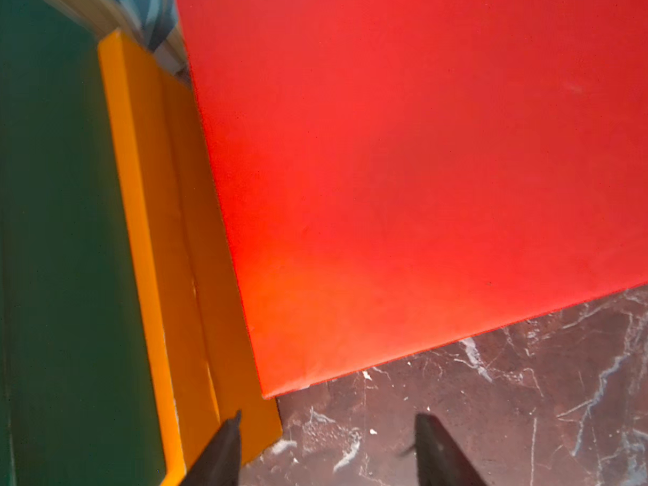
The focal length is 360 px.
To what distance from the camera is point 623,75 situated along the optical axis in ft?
0.514

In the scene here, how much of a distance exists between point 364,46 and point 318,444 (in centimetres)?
28.9

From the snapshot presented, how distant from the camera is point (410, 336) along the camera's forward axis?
18.0 centimetres

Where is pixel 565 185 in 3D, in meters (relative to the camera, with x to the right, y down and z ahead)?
(0.110, -0.025, 0.161)

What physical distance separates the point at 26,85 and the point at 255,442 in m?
0.282

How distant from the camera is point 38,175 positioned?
0.215m

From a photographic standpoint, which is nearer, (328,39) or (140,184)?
(328,39)

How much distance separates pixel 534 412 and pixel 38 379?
0.990 ft

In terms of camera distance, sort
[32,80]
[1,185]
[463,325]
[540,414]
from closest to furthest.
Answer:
[463,325] < [1,185] < [32,80] < [540,414]

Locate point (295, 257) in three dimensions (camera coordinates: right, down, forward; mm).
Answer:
(-16, 7, 208)

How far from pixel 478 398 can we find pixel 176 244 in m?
0.251

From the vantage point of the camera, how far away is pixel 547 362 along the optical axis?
0.257 metres

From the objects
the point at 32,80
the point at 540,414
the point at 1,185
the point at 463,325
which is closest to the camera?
the point at 463,325

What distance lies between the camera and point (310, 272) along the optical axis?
0.668 feet

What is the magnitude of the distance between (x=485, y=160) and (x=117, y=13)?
40.4 centimetres

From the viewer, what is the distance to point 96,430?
0.193 meters

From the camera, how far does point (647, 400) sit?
0.234m

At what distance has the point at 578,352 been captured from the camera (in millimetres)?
251

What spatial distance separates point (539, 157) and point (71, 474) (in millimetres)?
262

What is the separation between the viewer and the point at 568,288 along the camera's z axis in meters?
0.157

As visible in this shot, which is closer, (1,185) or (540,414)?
(1,185)

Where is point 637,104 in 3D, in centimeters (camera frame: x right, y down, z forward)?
(13.7, -5.6, 15.4)

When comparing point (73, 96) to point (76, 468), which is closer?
point (76, 468)
